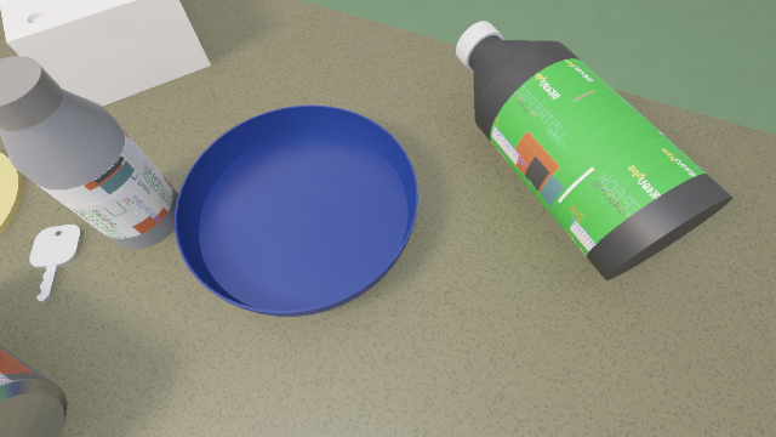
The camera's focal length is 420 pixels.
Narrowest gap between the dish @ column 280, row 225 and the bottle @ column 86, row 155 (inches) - 0.3 inches
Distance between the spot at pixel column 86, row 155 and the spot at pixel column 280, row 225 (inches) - 4.0 inches
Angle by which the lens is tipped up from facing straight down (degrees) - 29°
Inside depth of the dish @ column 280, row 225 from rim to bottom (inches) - 0.8 inches
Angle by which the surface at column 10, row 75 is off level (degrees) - 0°
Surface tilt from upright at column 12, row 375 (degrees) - 18°
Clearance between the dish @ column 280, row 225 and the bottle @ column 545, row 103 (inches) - 2.0 inches
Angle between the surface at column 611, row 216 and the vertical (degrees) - 34°
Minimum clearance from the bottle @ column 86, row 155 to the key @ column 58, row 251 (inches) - 0.6 inches
